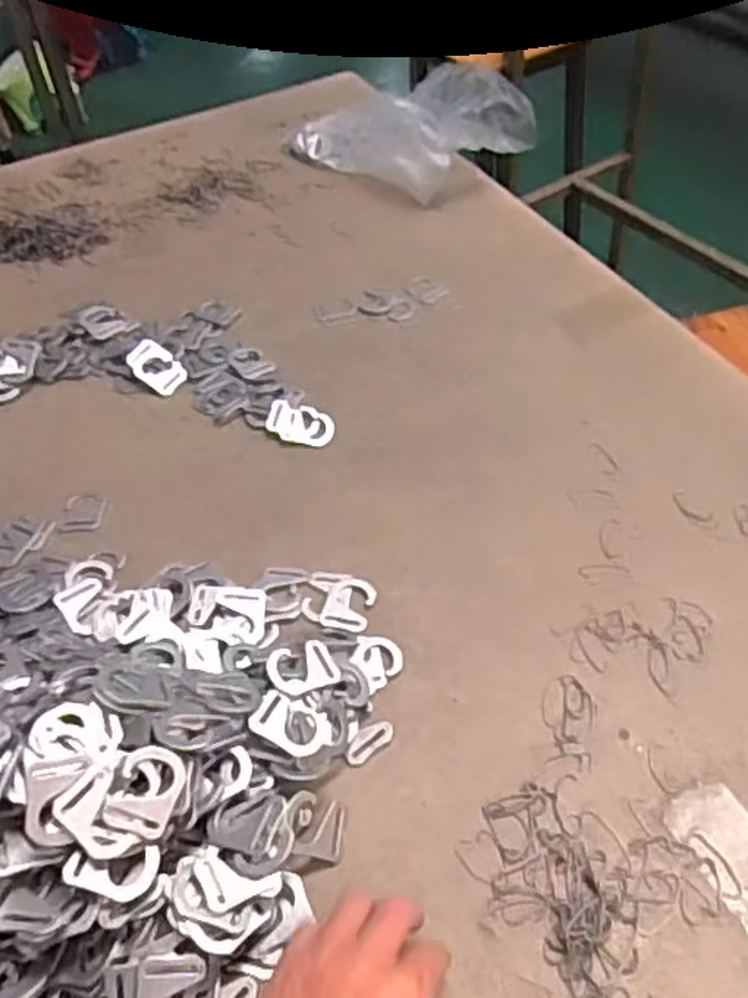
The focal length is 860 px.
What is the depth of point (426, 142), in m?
0.97
